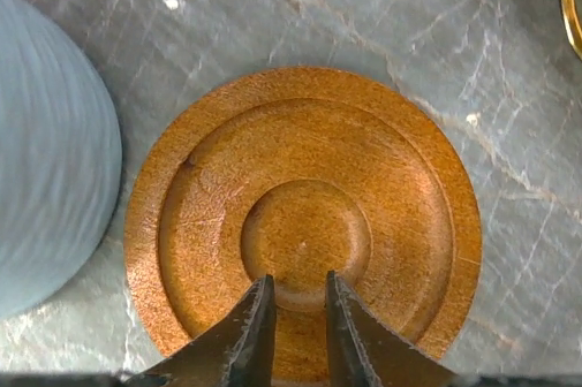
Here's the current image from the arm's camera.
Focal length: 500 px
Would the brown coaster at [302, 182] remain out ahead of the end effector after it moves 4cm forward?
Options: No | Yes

No

